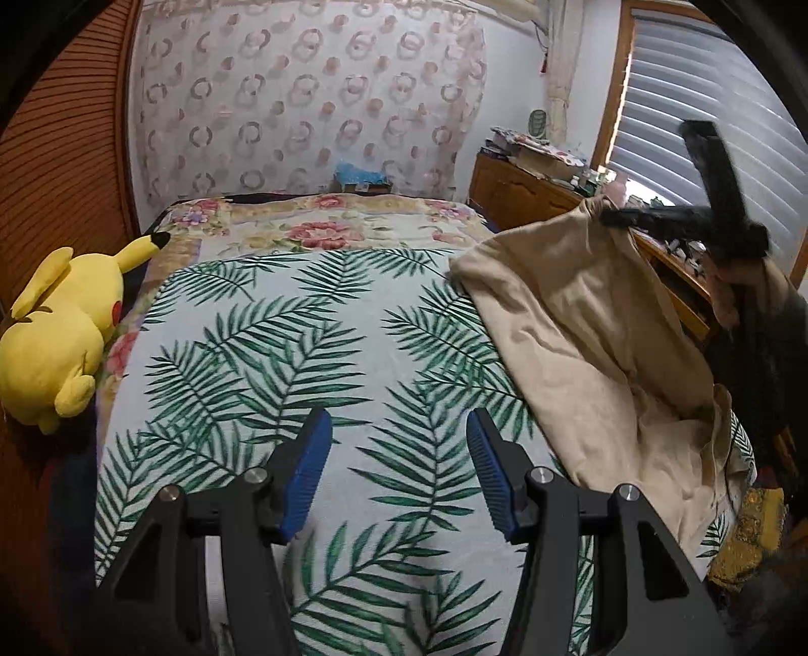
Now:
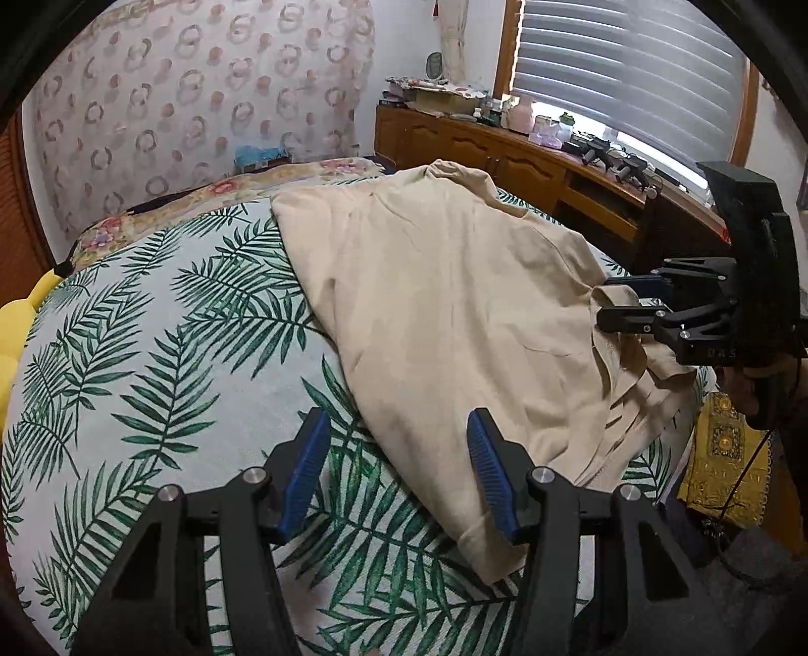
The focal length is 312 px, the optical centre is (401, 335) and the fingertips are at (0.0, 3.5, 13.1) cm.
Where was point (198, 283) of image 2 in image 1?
[419, 336]
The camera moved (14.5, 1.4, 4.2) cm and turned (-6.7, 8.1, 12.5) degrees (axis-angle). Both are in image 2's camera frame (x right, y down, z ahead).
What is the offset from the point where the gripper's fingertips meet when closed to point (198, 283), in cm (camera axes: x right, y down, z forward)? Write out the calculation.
In image 1: (419, 336)
Lens distortion: too large to triangulate
Depth by eye ≈ 21.8 cm
Right of the camera ≈ -17.0 cm
Down from the camera ≈ -4.3 cm
From the fingertips = (right, down, depth) − fingertips = (-17.0, -4.3, 21.8) − (0.0, 3.5, 13.1) = (-17.0, -7.8, 8.7) cm
Is that point where the fingertips would close? no
